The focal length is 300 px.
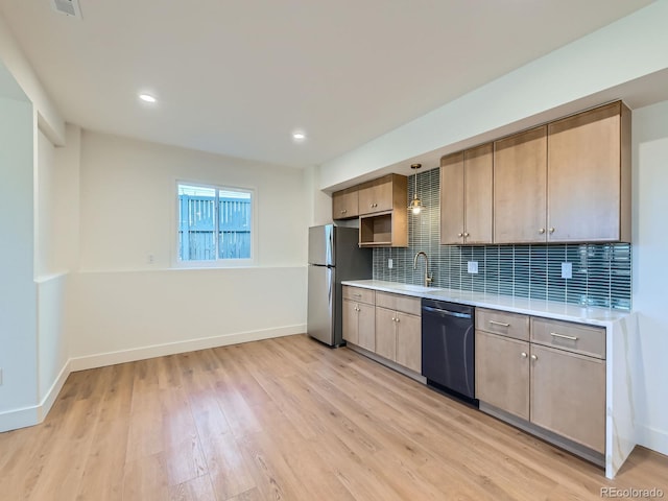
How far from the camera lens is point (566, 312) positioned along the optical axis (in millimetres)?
2016

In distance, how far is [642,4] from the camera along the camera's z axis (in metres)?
1.61

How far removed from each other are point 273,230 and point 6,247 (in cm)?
286

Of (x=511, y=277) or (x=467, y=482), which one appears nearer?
(x=467, y=482)

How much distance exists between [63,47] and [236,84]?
3.55ft

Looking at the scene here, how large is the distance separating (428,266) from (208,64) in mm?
2871

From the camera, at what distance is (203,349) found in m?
4.00

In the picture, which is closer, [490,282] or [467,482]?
[467,482]

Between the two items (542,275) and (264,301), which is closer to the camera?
(542,275)

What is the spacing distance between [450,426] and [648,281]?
5.47 feet

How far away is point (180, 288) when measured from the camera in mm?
3850

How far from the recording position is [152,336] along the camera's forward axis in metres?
3.70

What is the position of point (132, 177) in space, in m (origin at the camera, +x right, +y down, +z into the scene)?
(-2.43, -0.87, 3.65)

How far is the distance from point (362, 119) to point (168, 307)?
3186 mm

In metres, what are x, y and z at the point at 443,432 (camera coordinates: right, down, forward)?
(0.79, 1.32, 2.19)

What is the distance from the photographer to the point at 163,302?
374cm

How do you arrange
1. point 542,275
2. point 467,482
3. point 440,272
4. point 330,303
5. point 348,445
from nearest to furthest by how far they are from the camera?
point 467,482 < point 348,445 < point 542,275 < point 440,272 < point 330,303

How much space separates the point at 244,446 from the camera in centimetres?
204

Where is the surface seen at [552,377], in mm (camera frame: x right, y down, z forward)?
(1441, 836, 1998)

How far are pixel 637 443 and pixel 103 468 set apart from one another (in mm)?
3438

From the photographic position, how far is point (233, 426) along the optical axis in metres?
2.27

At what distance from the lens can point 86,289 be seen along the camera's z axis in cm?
333

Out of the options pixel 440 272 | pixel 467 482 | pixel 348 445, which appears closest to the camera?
pixel 467 482
